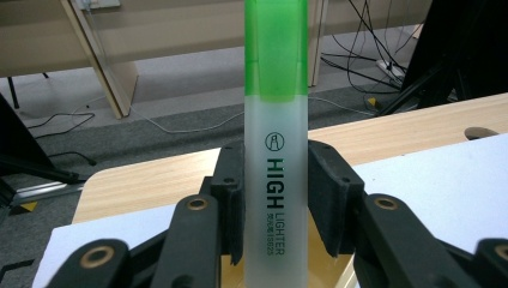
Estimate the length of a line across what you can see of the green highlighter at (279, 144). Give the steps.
Real size ≈ 2.2 cm
Edge pixels: (245, 144), (307, 144)
Size in pixels = 307 - 245 = 62 px
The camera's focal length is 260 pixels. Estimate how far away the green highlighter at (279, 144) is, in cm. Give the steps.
Distance = focal length · real size / size in pixels = 260 · 2.2 / 62 = 9.2 cm
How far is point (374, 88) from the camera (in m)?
1.70
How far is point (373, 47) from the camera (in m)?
2.01
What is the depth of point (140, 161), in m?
1.29
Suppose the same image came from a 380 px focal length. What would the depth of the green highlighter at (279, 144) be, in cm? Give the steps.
Distance = focal length · real size / size in pixels = 380 · 2.2 / 62 = 13.5 cm
